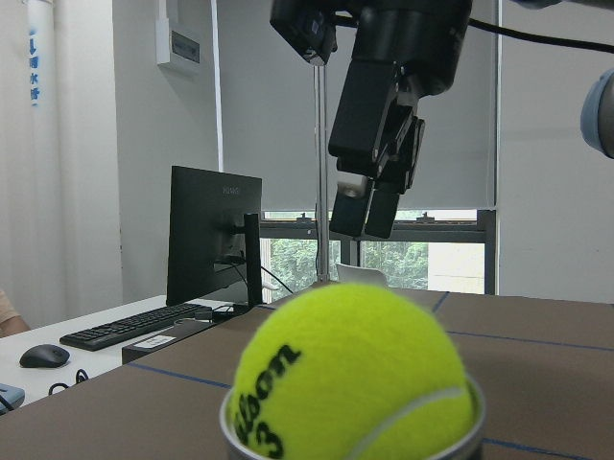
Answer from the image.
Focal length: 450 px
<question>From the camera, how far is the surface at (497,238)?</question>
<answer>91.3in.</answer>
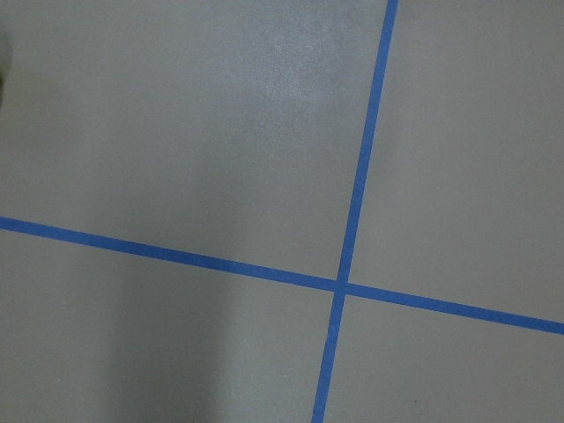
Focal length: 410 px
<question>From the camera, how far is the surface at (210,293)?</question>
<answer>13.7in.</answer>
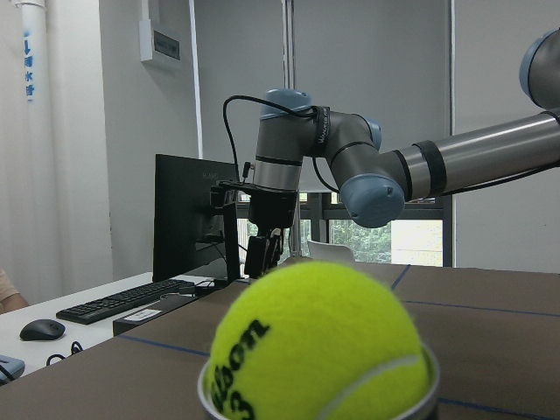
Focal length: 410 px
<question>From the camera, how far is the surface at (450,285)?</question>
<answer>39.9in.</answer>
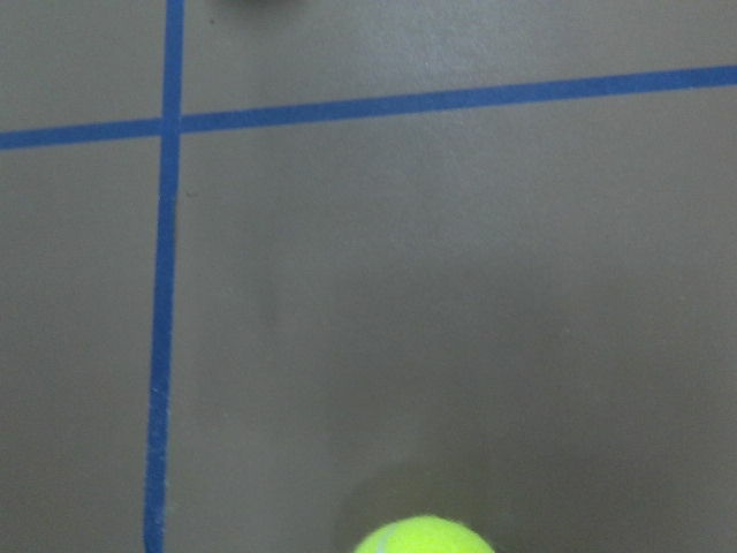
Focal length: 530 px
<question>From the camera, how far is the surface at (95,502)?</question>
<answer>10.3in.</answer>
